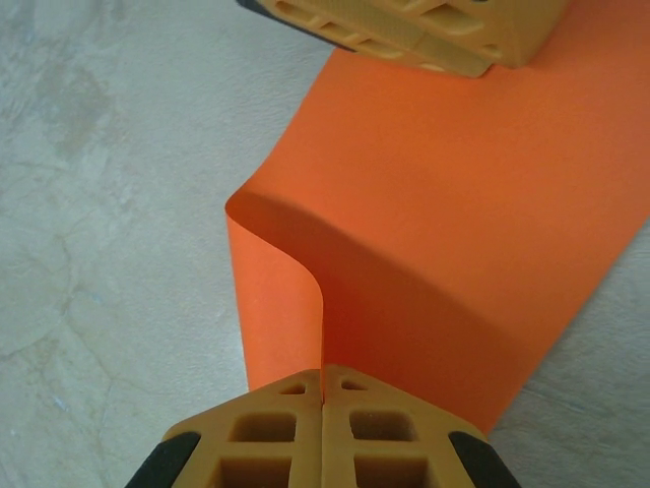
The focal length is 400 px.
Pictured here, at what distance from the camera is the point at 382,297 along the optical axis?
10.9 centimetres

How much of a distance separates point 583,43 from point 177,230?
0.14m

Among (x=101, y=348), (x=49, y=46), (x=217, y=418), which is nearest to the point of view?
(x=217, y=418)

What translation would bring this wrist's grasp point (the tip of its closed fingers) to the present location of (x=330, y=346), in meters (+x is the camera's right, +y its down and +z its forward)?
(0.002, -0.004, 0.020)

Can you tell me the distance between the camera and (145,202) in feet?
0.53

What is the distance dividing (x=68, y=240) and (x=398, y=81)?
16.1cm

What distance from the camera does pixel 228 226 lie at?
0.449 feet

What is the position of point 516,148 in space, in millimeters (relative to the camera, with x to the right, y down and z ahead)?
(48, -23, 98)

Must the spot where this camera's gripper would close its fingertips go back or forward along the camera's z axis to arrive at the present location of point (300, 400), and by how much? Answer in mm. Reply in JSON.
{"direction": "back", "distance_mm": 19}

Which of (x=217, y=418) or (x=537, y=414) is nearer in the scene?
(x=217, y=418)

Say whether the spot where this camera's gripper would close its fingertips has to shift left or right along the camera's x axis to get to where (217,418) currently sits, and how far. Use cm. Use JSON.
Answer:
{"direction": "left", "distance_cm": 1.9}

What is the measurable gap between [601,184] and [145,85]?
0.17 m

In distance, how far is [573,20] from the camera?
0.10 metres

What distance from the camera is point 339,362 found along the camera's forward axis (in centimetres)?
11.2

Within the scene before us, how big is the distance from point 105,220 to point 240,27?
98 mm

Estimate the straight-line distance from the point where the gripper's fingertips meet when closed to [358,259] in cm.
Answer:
3.6

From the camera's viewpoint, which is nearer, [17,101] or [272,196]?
[272,196]

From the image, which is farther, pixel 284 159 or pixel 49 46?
pixel 49 46

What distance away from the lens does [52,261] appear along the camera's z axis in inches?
7.34

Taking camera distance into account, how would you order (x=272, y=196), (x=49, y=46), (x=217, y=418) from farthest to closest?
1. (x=49, y=46)
2. (x=272, y=196)
3. (x=217, y=418)

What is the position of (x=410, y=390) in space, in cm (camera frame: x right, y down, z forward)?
(2.3, 3.8, 10.2)

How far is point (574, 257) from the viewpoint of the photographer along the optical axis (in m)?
0.09

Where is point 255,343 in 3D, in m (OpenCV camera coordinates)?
(-0.021, 0.031, 0.124)

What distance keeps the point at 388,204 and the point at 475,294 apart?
3.3cm

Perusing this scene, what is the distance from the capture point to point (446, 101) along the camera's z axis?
0.11 m

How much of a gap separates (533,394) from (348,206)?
66 mm

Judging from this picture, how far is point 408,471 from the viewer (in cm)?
6.0
